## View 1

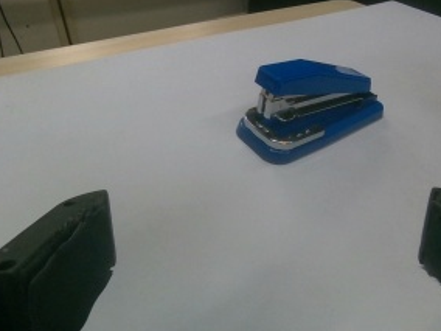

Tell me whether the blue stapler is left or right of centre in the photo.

right

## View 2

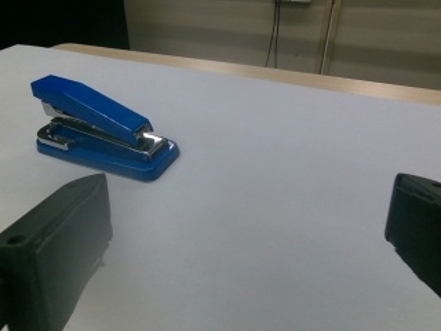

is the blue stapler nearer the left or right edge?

left

